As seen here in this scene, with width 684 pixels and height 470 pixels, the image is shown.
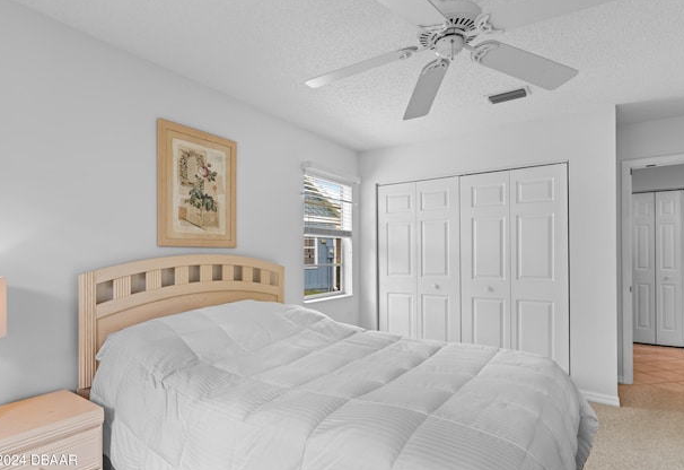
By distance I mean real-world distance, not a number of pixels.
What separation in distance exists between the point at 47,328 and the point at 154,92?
154 cm

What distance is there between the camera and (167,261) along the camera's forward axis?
256 centimetres

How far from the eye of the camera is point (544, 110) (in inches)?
136

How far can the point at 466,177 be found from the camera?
13.5 feet

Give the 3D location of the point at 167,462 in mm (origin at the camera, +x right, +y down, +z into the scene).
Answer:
(-722, 942, 1649)

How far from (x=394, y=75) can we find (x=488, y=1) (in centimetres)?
89

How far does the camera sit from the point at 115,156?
2.37 m

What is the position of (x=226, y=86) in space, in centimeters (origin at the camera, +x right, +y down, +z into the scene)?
(-86, -110, 294)

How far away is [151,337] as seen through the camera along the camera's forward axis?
205cm

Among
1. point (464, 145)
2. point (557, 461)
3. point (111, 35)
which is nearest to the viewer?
point (557, 461)

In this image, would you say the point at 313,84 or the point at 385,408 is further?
the point at 313,84

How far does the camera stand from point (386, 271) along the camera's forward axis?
466 cm

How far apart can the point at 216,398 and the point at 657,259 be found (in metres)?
6.01

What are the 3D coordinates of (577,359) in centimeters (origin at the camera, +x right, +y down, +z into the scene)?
(209, 111, 352)

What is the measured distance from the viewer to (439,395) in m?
1.59

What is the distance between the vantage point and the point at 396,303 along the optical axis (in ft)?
15.0

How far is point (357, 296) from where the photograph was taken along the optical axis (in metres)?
4.76

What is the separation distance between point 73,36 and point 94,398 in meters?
1.94

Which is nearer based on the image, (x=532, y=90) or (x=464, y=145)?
(x=532, y=90)

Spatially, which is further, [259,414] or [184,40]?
[184,40]

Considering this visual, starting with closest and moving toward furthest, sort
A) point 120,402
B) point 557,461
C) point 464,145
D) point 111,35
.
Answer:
point 557,461, point 120,402, point 111,35, point 464,145

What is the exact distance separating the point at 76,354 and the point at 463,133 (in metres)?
3.74

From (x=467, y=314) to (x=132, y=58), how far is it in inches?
142
